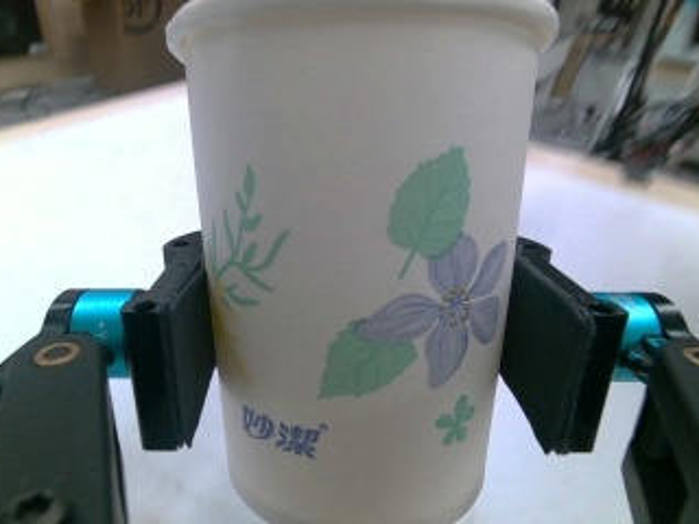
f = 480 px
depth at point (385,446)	7.2 cm
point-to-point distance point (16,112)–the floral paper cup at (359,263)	240.4 cm
